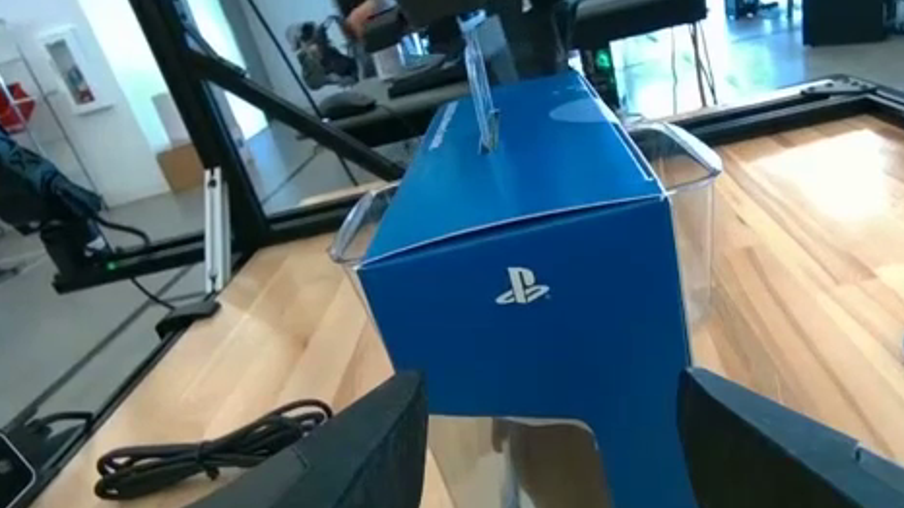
Along the tool's pointing axis, how far past the tip is the blue box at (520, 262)? Answer: 2.3 cm
How should the TCP move vertically in its camera image, up or down, to point straight at the blue box? Answer: up
Is the blue box left or right of the gripper, and by how much? Answer: 0.7 cm to the left
